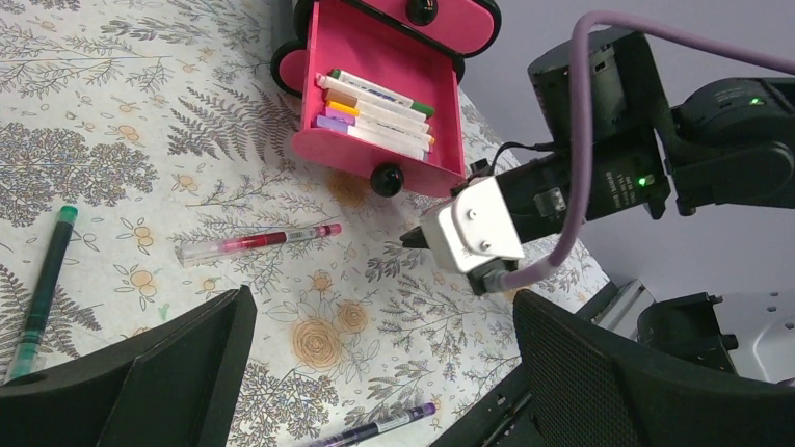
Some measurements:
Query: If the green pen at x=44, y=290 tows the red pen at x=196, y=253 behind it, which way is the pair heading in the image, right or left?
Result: Left
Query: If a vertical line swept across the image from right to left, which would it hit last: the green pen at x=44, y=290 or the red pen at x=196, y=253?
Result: The green pen
